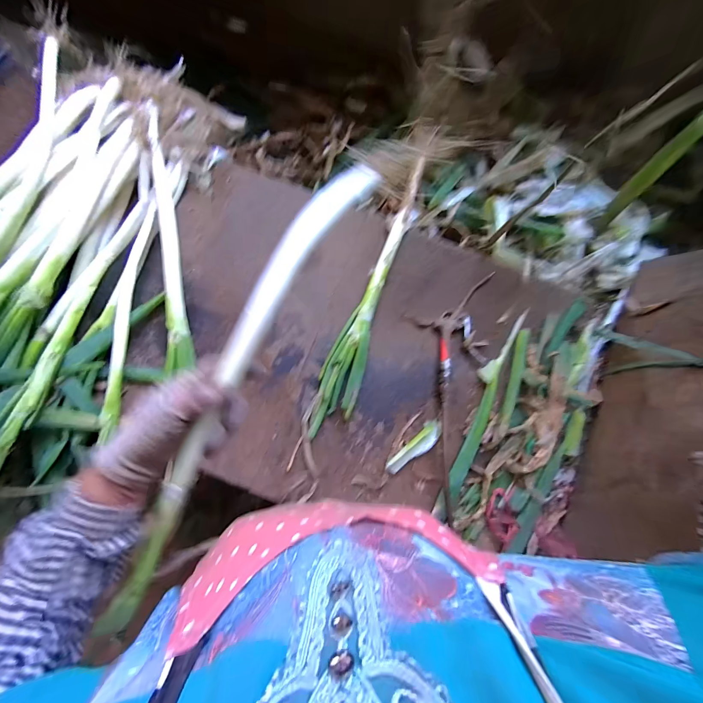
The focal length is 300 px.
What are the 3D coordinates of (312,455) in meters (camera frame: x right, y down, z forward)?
(-0.070, 0.185, 0.544)

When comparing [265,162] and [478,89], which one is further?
[265,162]

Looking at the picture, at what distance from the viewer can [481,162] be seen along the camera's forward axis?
751 millimetres

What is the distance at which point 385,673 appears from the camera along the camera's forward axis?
0.167 metres

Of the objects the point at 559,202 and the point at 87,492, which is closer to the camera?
the point at 87,492

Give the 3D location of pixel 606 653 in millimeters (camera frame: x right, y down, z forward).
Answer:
(138, 163, 165)

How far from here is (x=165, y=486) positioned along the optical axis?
0.316 metres

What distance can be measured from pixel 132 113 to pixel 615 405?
981 mm

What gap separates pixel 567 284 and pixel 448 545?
62.0 cm

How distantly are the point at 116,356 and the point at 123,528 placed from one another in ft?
1.074

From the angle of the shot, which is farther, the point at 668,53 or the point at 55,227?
the point at 668,53

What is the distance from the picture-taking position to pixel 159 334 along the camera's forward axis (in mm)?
597

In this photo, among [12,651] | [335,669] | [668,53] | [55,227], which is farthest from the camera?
[668,53]

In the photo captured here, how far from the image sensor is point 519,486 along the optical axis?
0.535 meters

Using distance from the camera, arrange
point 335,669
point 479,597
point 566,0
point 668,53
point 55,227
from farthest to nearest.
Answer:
point 566,0, point 668,53, point 55,227, point 479,597, point 335,669

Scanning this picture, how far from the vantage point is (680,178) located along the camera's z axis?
730mm

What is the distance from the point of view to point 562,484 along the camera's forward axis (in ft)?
1.775

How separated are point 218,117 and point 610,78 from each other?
2.725 feet

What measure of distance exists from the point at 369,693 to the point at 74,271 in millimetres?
705

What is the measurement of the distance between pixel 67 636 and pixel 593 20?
4.077 feet

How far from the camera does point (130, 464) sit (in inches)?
11.02

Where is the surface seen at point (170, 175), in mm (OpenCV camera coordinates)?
(-348, -337, 585)

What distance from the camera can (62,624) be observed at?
26.8 cm
